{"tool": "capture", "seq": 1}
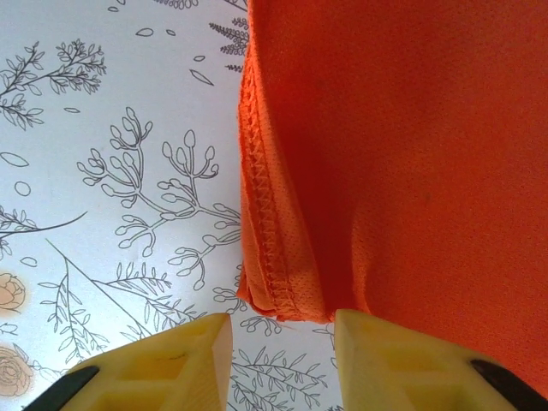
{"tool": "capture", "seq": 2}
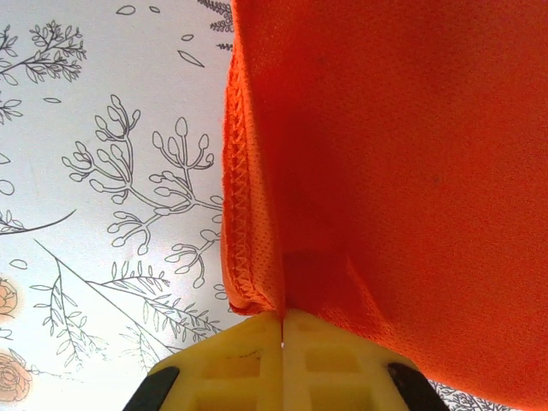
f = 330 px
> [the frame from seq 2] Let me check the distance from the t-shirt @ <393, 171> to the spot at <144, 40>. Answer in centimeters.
8.8 centimeters.
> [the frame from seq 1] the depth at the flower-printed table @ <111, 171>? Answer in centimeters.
12.4 centimeters.
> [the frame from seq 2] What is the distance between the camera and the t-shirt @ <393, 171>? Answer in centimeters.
10.5 centimeters.
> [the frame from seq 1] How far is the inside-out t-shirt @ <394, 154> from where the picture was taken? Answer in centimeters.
11.1 centimeters.
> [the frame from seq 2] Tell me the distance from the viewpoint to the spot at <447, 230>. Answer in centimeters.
10.9 centimeters.
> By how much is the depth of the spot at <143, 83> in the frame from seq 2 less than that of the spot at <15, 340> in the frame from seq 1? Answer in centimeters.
3.7 centimeters.
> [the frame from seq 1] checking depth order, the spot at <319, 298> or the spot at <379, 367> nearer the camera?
The spot at <379, 367>.
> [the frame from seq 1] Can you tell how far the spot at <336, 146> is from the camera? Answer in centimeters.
11.2 centimeters.
